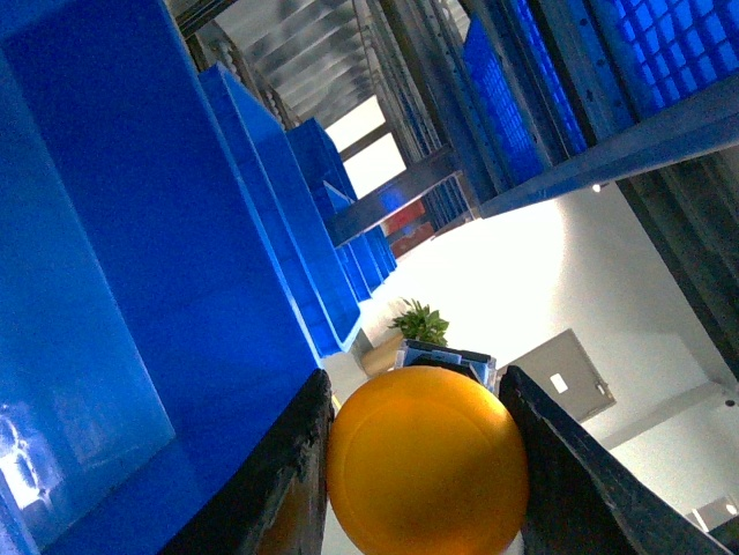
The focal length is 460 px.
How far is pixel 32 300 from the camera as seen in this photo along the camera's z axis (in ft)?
1.09

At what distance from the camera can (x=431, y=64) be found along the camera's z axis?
2.818 feet

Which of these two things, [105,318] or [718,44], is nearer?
[718,44]

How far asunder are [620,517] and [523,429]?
2.3 cm

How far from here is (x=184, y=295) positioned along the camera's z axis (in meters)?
0.41

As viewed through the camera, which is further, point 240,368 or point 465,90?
point 465,90

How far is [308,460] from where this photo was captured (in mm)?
72

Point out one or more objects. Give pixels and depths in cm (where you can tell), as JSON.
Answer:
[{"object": "yellow cap", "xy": [427, 474], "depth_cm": 7.9}, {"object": "plant", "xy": [422, 323]}]

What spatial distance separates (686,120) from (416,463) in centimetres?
23.0

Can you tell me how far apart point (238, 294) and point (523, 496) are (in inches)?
13.91

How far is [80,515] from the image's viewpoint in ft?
1.00

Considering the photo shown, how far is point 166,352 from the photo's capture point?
16.20 inches

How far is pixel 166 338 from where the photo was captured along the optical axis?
1.346 ft

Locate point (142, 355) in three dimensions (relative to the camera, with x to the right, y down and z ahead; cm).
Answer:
(-20.2, 6.4, 41.2)

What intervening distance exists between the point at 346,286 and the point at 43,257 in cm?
51.0

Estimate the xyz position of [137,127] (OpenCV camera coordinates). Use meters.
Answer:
(-0.198, -0.135, 0.394)

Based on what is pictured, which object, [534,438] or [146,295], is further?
[146,295]

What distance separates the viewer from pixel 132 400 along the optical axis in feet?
1.26
